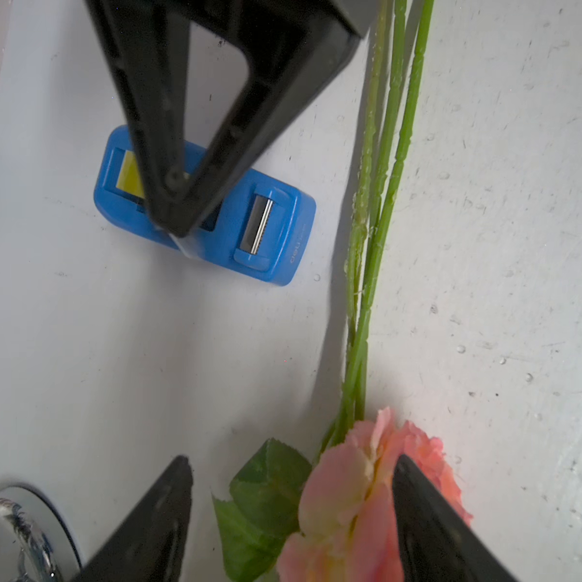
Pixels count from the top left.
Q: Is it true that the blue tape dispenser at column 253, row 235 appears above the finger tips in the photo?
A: Yes.
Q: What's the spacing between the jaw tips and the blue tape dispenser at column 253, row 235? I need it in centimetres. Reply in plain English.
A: 9.6 cm, roughly.
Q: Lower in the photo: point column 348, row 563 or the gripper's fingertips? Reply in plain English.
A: Point column 348, row 563 is lower in the photo.
